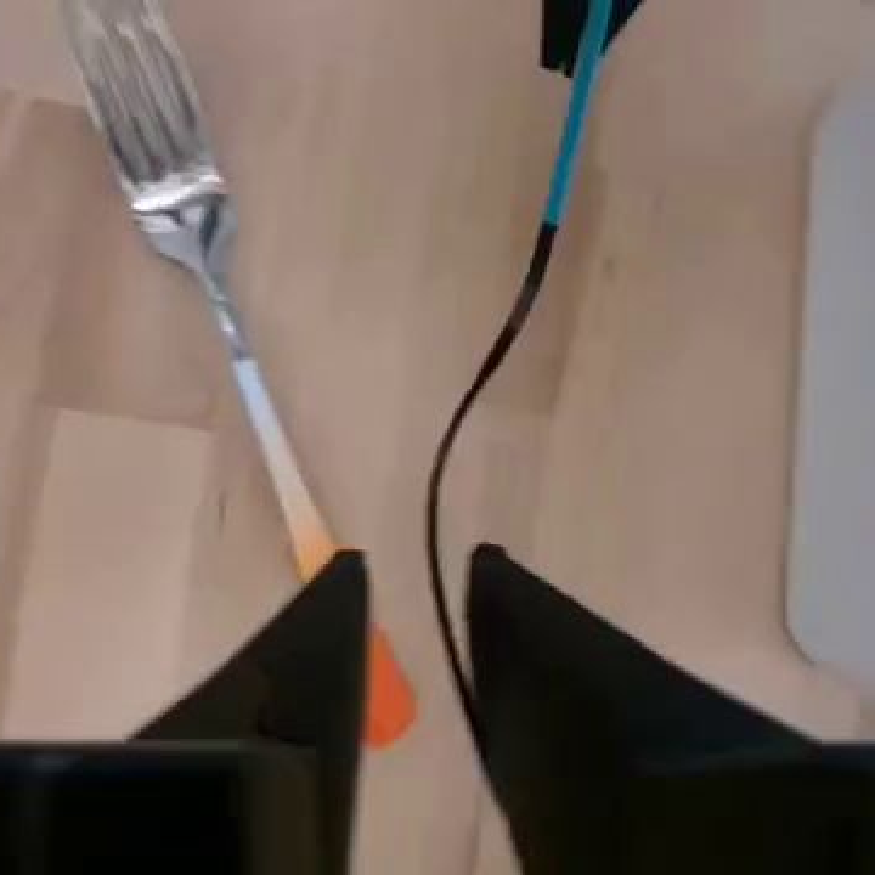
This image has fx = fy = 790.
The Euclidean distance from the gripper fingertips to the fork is 16.0 centimetres.
